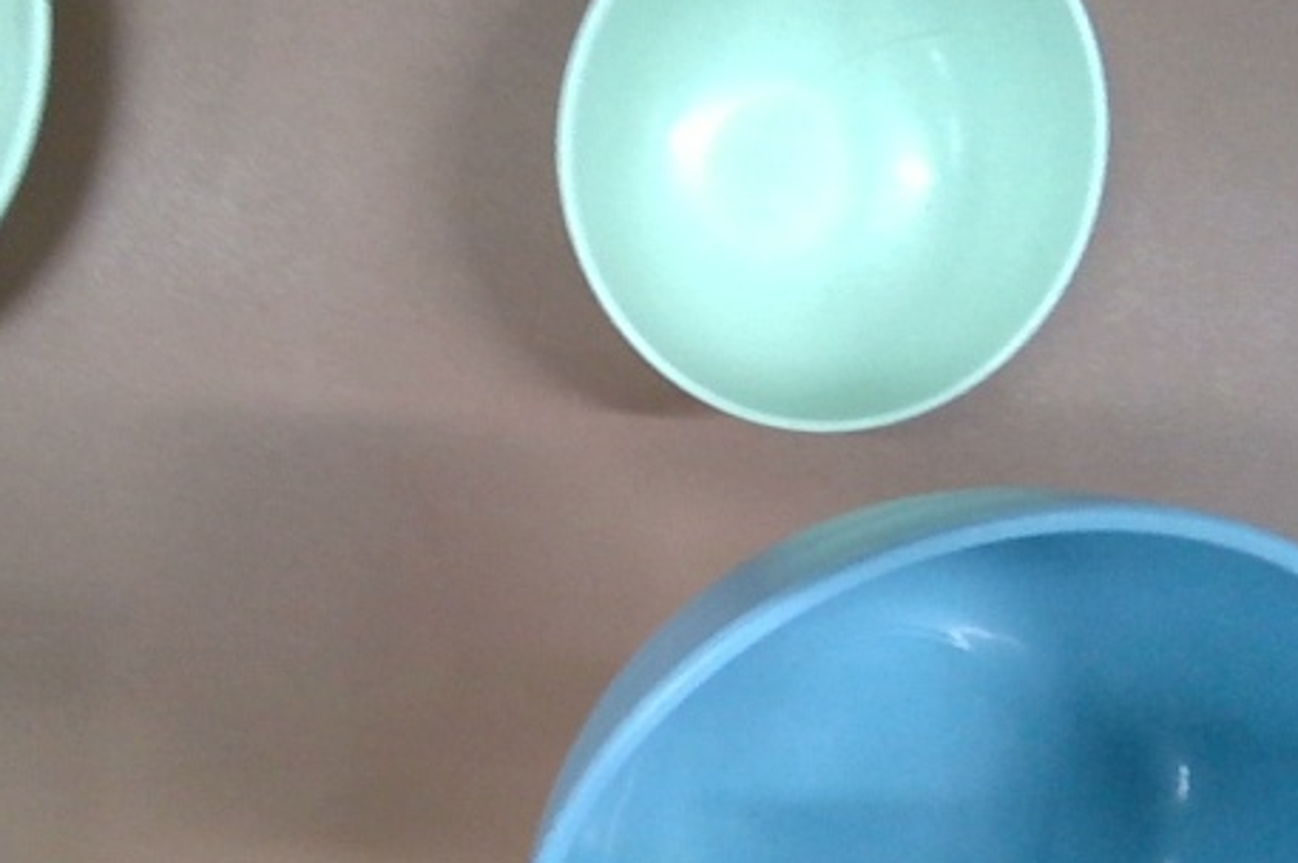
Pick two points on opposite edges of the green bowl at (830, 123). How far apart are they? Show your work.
Actual size ~ 13.6 cm
Opposite edges: (558, 156), (1106, 156)
Apparent size = 1106 - 558 = 548 px
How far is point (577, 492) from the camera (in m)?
0.337
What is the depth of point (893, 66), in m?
0.300
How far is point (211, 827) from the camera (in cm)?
35.3
